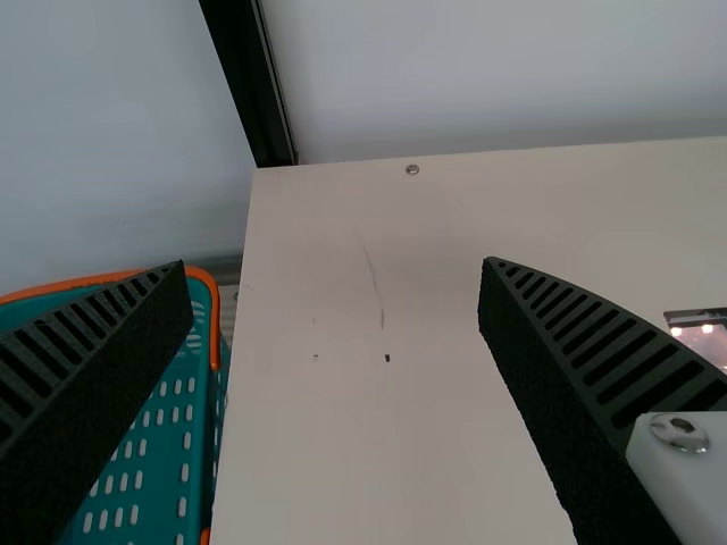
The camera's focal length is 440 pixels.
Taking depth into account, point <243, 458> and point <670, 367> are 12 in apart.
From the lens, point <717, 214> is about 16 in away.
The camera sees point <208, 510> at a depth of 13 in.
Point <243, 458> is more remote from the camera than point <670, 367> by 10 in.
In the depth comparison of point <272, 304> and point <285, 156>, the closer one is point <272, 304>.
